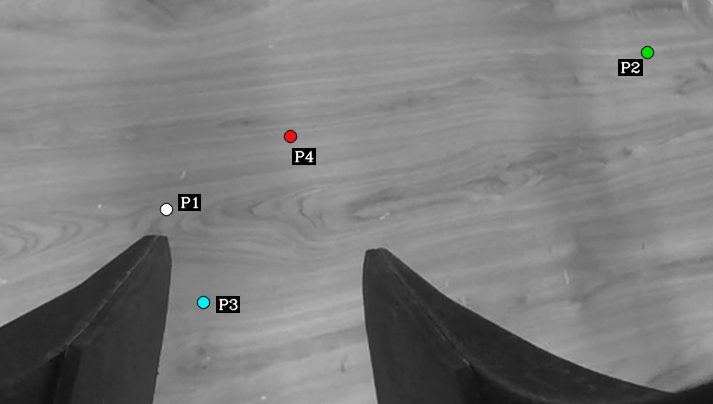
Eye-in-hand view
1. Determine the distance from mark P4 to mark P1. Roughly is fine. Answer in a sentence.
The real-world distance between mark P4 and mark P1 is approximately 112mm.
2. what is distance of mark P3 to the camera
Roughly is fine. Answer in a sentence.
The distance from the camera to mark P3 comes out to 448mm.
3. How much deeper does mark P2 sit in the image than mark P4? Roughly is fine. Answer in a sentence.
The difference in camera distance, mark P2 minus mark P4, is 159mm.
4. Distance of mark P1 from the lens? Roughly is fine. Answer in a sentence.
In this image, the depth of mark P1 is roughly 444mm.
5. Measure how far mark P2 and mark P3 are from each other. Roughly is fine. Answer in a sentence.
Taking depth into account, mark P2 and mark P3 are 492mm apart.
